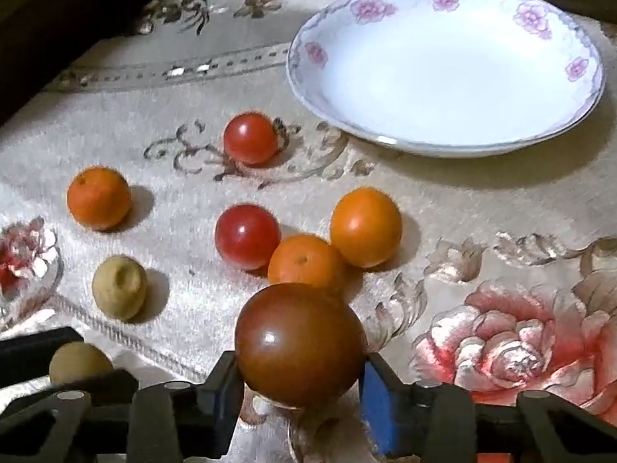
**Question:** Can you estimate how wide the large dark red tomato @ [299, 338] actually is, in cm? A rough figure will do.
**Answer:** 4 centimetres

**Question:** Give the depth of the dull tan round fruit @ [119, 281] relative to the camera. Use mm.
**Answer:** 201 millimetres

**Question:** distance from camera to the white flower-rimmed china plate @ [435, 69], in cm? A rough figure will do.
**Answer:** 28 centimetres

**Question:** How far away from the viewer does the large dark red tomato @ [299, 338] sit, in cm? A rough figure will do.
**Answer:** 13 centimetres

